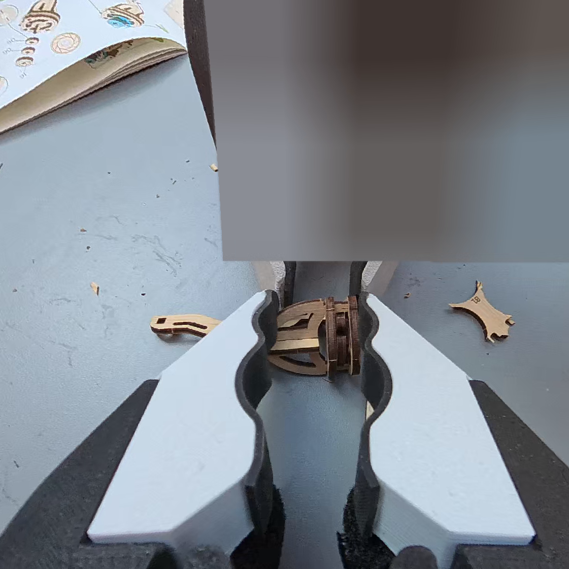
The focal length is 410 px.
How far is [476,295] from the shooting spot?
171 millimetres

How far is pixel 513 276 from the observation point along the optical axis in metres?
0.178

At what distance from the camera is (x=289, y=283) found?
0.511 ft

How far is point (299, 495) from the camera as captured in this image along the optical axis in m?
0.137

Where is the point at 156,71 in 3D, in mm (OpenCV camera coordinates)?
(-68, -115, 253)

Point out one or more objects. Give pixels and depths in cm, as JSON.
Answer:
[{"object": "grey table", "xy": [44, 348], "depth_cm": 17.0}, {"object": "open instruction booklet", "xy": [7, 26], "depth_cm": 24.8}]

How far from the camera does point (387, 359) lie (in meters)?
0.097

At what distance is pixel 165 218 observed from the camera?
20.1cm

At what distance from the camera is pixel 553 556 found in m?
0.052

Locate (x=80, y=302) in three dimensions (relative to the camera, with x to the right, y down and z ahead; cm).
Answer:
(-8.4, 1.0, 18.1)

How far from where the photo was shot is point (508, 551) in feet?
0.176
